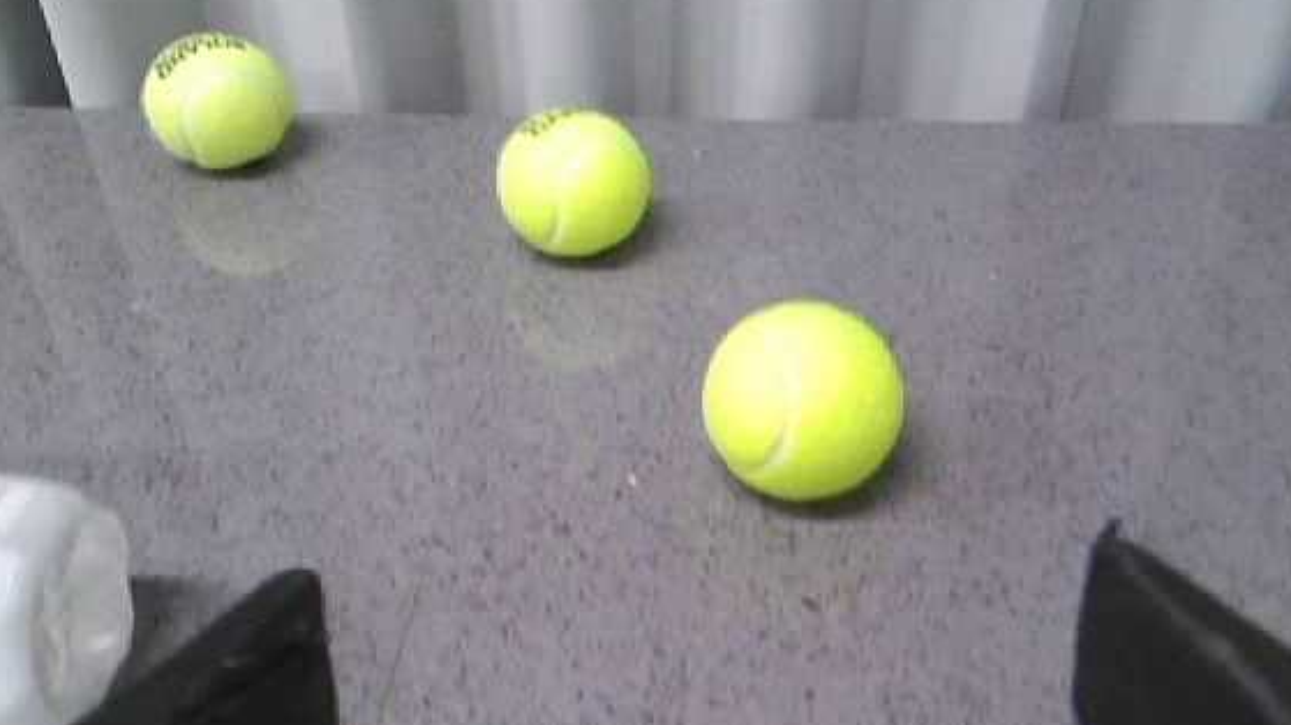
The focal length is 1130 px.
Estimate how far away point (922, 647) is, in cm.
33.9
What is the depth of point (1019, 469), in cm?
40.6
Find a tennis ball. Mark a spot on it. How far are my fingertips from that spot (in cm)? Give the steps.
Where the fingertips would meet: at (705, 636), depth ≈ 11.7 cm
Tennis ball: at (800, 398), depth ≈ 35.6 cm
Forward = object depth − fingertip depth = 35.6 − 11.7 = 23.9 cm
Right of the fingertips ≈ 3.1 cm
Down from the fingertips ≈ -1.0 cm
Straight-line distance = √(forward² + right² + down²) = √(23.9² + 3.1² + (-1.0)²) = 24.1 cm
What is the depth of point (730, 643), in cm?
34.1
